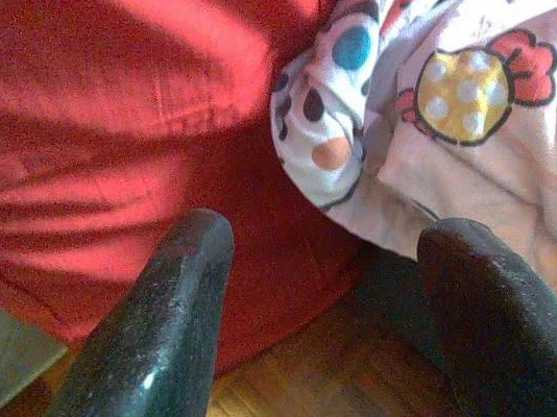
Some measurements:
camera to point (156, 57) distance pls
Tell me briefly. Point (156, 57) has a depth from the camera of 19.3 centimeters.
With point (442, 296) as zero, what's the depth of point (216, 67)? Tell me briefly. The extra depth of point (216, 67) over point (442, 296) is 13.7 centimeters.
Depth check: which is nearer the camera, point (481, 5) or point (163, 44)? Answer in a sentence. In the depth comparison of point (481, 5) and point (163, 44), the closer one is point (163, 44).
Measure point (382, 378) to point (466, 97), straight line. Tell me briefly. The 3D distance between point (382, 378) and point (466, 97) comes to 45.3 centimeters.
Let me know how far beyond point (466, 97) point (382, 378) sits along the viewing direction. Answer in a sentence. The distance from the camera to point (382, 378) minus the distance to point (466, 97) comes out to 32.3 centimeters.
How far is it from point (442, 296) over to point (481, 5)? Answer in a sentence. The direct distance between point (442, 296) and point (481, 5) works out to 27.1 centimeters.
